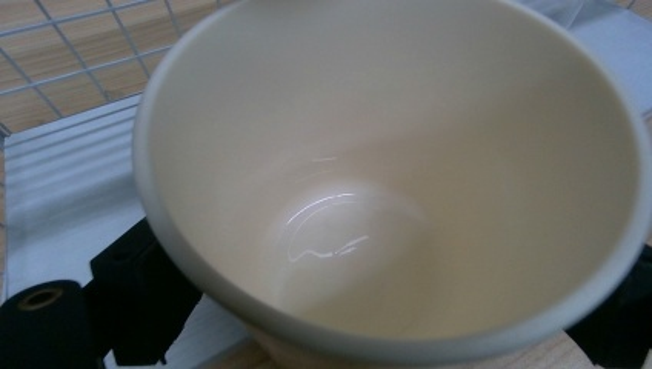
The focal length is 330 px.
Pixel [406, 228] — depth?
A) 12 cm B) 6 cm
A)
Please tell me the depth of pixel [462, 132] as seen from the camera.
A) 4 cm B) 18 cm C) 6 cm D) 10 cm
D)
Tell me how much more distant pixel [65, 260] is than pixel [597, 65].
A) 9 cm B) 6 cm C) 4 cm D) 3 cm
B)
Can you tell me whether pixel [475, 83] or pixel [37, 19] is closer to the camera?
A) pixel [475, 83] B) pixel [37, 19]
A)
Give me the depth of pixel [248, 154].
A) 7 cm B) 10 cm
B)
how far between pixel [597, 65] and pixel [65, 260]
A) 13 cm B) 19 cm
B)
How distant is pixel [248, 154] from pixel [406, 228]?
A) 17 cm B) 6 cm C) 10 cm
B)
